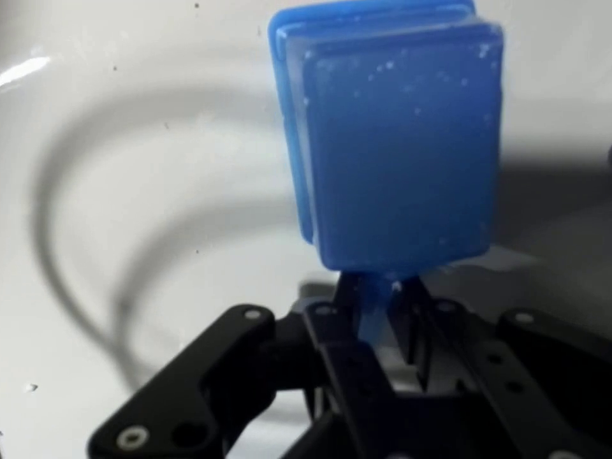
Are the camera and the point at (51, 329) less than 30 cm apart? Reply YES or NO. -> YES
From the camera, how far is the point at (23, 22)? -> The distance between the camera and the point at (23, 22) comes out to 14.0 cm.
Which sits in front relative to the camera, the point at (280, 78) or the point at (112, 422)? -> In the comparison between the point at (280, 78) and the point at (112, 422), the closer to the camera is the point at (112, 422).
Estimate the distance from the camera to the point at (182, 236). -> Relative to the camera, the point at (182, 236) sits at a depth of 16.7 cm.
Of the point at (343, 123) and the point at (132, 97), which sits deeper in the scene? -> Seen from the camera, of the point at (343, 123) and the point at (132, 97) the further one is the point at (132, 97).
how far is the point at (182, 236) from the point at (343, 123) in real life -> The distance of the point at (343, 123) from the point at (182, 236) is about 8.3 cm.
